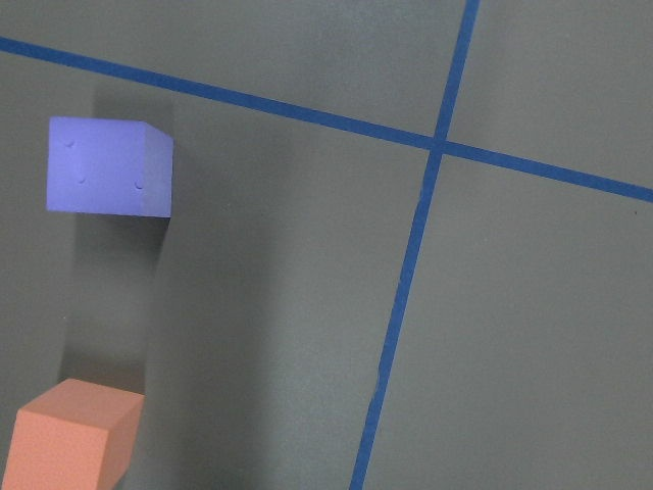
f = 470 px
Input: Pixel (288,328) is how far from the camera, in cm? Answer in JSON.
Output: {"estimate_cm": 36.7}
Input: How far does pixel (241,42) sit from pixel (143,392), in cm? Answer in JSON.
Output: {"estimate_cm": 28.1}
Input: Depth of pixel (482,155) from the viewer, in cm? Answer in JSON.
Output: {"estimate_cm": 36.4}
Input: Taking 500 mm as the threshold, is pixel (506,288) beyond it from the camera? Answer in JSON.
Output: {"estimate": false}
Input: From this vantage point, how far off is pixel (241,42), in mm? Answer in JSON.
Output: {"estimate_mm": 358}
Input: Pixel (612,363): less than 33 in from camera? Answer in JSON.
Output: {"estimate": true}
